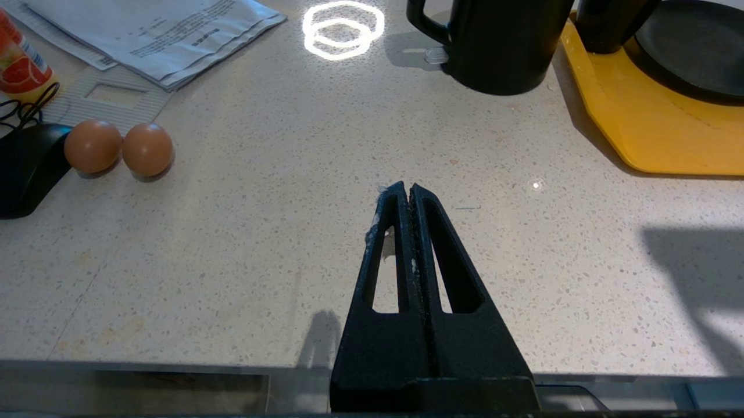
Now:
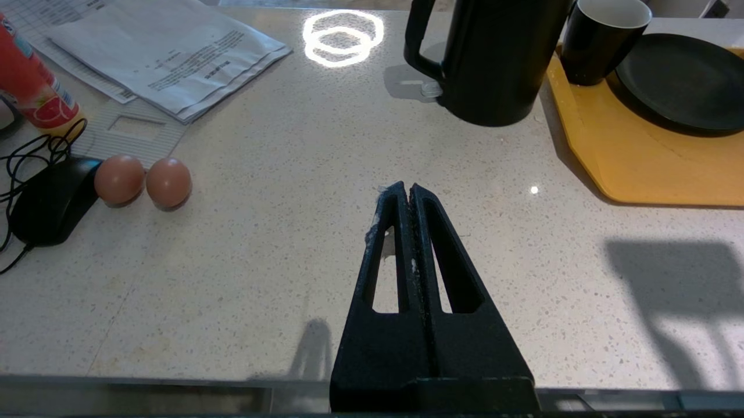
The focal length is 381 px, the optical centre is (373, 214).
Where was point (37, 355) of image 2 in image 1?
out of view
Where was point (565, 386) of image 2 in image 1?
[591, 372]
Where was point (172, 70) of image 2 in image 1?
[157, 37]
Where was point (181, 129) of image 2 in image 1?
[165, 97]
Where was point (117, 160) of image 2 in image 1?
[90, 125]
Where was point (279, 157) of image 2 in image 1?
[270, 125]
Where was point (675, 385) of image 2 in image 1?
[717, 371]
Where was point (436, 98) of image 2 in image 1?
[441, 66]
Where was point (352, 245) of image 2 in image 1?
[350, 217]
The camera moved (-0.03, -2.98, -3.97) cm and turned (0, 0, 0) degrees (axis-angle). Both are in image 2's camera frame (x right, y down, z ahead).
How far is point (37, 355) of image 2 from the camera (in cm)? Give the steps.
In image 1: out of view, so can't triangulate
Depth by eye ≈ 34.3 cm
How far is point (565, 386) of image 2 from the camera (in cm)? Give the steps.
In image 1: (591, 372)
Lens distortion: small
With the camera's turn undone = (591, 372) rotated by (0, 0, 0) degrees = (591, 372)
Parallax in x = 591 − 565 = 26 px
Pixels from centre = 591 − 373 = 218 px
Depth = (focal length × move right − pixels from centre × move ahead) ÷ parallax = (381 × (-0.03) − 218 × (-3.97)) ÷ 26 = (-11.43 − (-865.46)) ÷ 26 = 854.03 ÷ 26 = 32.8 cm
